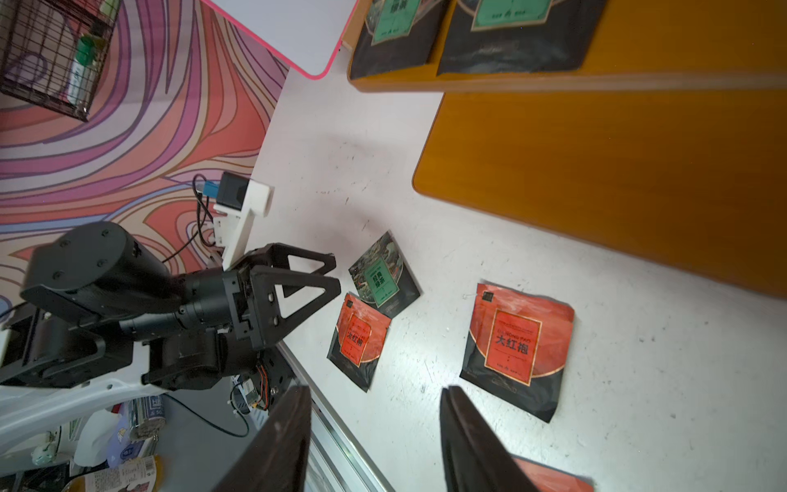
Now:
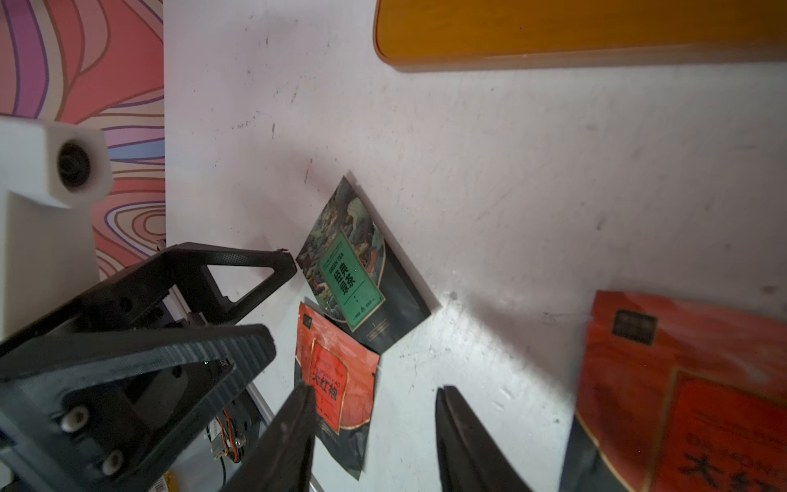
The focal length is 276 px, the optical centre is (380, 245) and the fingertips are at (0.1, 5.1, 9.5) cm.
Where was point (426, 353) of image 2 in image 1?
[415, 316]
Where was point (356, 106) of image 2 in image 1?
[398, 202]
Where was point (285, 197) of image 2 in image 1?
[348, 235]
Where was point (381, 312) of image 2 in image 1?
[396, 296]
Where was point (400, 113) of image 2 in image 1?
[418, 210]
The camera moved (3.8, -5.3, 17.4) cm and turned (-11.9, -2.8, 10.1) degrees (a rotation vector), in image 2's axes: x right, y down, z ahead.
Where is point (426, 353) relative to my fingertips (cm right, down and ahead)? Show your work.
Same point in image 1: (415, 316)
Lens distortion: small
Corrected for the turn = (415, 316) rotated by (11.9, 2.8, -10.1) degrees = (434, 250)
Disparity in y = 250 - 353 = -103 px
Pixels from centre = 250 - 245 = 5 px
Depth = (focal length × move down - pixels from centre × move ahead) / disparity = (276 × (-5.3) - 5 × 17.4) / (-103) = (-1462.8 - 87) / (-103) = -1549.8 / (-103) = 15.0 cm
Right of the camera ≈ 2.5 cm
Down from the camera ≈ 5.5 cm
Offset = (right, down, depth) - fingertips = (2.5, 5.5, 15.0) - (0.1, 5.1, 9.5) = (2.4, 0.4, 5.5) cm
If I closed now, would that point be between the fingertips? no
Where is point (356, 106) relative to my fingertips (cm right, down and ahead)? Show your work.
Same point in image 1: (398, 202)
Lens distortion: small
Corrected for the turn = (398, 202) rotated by (11.9, 2.8, -10.1) degrees = (399, 136)
Disparity in x = 399 - 356 = 43 px
Pixels from centre = 399 - 380 = 19 px
Depth = (focal length × move right - pixels from centre × move ahead) / disparity = (276 × 3.8 - 19 × 17.4) / 43 = (1048.8 - 330.6) / 43 = 718.2 / 43 = 16.7 cm
Right of the camera ≈ -1.4 cm
Down from the camera ≈ -7.9 cm
Offset = (right, down, depth) - fingertips = (-1.4, -7.9, 16.7) - (0.1, 5.1, 9.5) = (-1.5, -13.0, 7.2) cm
If I closed now, would that point be between the fingertips? no
